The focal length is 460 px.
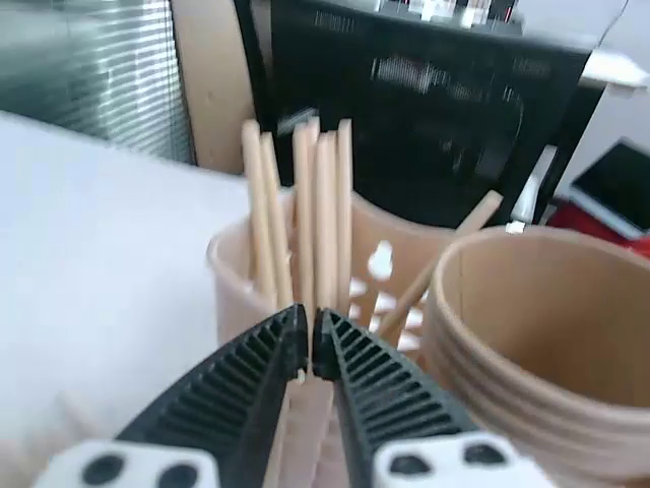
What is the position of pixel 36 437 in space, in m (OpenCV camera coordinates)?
(-0.163, 0.106, 0.250)

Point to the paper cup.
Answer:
[528, 337]

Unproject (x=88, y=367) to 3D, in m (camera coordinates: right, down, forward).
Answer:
(-0.155, 0.078, 0.291)

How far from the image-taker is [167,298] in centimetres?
35.1

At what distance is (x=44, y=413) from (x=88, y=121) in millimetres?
822

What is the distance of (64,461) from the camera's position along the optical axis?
0.234ft

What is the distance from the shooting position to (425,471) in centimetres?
7.2

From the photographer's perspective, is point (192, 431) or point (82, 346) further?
point (82, 346)

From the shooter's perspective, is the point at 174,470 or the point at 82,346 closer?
the point at 174,470

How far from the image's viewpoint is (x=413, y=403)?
9.3cm

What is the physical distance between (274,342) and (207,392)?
0.025 meters

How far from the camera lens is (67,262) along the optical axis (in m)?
0.366

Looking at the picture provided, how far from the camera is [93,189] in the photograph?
18.04 inches

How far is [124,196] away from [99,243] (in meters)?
0.080

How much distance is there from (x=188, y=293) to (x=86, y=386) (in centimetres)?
9.9

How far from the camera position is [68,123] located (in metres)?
0.893

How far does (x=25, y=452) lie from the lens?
0.795 feet

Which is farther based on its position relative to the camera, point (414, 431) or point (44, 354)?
point (44, 354)
